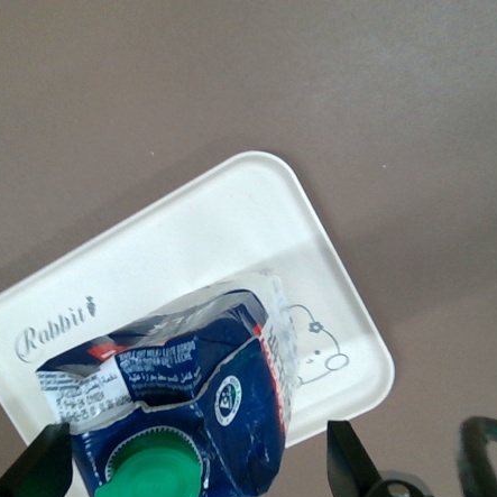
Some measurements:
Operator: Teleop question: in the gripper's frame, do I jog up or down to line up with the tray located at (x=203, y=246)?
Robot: You'd move up.
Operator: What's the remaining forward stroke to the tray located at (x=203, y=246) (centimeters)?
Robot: 17.6 cm ahead.
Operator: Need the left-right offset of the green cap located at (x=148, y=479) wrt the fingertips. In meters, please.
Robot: Around 0.014 m to the left.
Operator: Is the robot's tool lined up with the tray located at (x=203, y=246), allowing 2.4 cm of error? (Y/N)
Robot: N
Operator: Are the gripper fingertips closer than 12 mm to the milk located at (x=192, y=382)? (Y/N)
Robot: N
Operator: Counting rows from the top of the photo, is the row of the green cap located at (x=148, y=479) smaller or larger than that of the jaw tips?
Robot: The row number is larger for the green cap located at (x=148, y=479).
